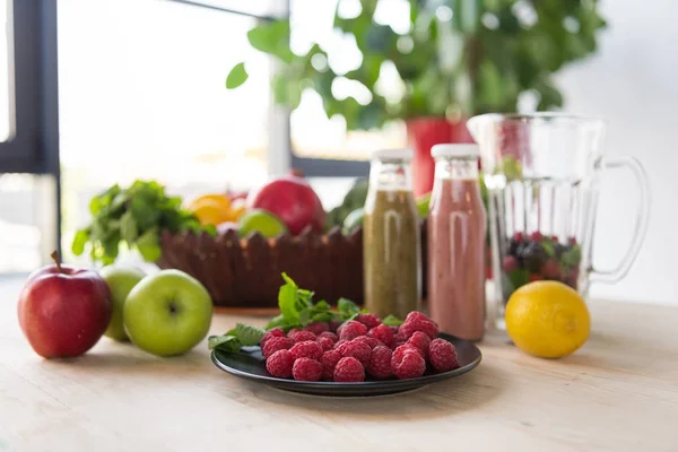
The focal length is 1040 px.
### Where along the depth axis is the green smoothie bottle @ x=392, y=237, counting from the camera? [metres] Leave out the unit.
1.005

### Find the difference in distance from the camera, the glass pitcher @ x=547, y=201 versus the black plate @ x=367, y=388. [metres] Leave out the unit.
0.271

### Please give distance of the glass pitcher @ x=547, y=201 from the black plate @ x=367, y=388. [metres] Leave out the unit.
0.358

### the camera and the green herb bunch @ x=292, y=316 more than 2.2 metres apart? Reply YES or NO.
NO

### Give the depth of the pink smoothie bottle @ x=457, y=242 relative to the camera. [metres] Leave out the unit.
0.973

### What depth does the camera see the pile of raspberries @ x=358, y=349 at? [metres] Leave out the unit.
0.795

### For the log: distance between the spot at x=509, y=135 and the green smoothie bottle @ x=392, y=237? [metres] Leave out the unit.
0.154

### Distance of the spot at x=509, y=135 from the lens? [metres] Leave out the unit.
1.021

